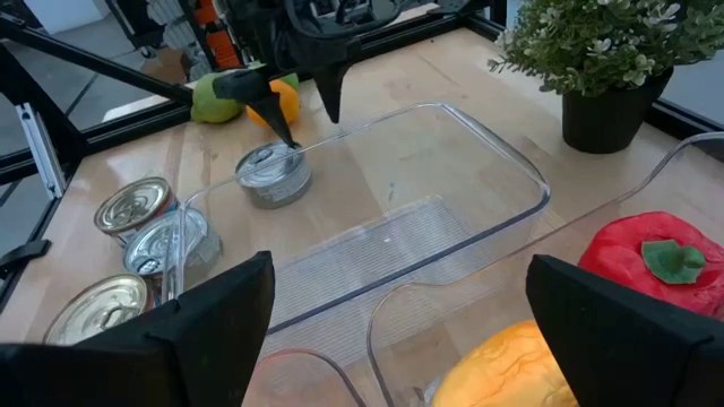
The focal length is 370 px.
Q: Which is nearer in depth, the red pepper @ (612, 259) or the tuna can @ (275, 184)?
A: The red pepper.
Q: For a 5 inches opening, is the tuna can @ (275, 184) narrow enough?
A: Yep.
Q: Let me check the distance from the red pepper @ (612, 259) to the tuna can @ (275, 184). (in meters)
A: About 0.321 meters.
